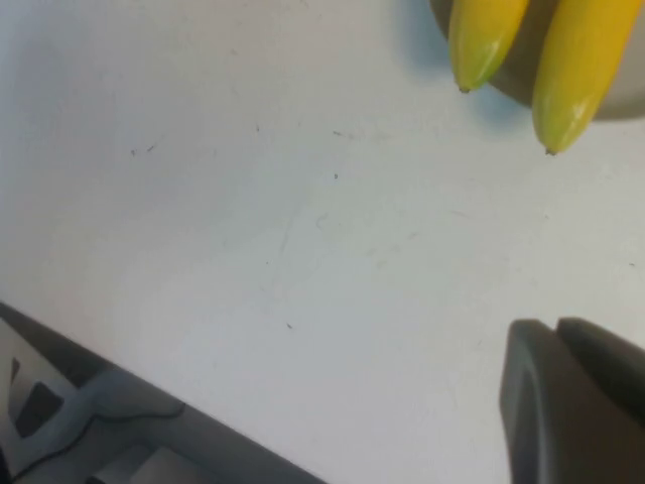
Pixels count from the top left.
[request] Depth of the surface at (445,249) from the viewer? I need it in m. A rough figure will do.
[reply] 0.34 meters from the camera.
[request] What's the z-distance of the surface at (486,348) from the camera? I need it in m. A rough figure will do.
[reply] Estimated at 0.34 meters.
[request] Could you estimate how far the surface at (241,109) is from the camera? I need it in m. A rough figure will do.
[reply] Somewhere near 0.37 meters.
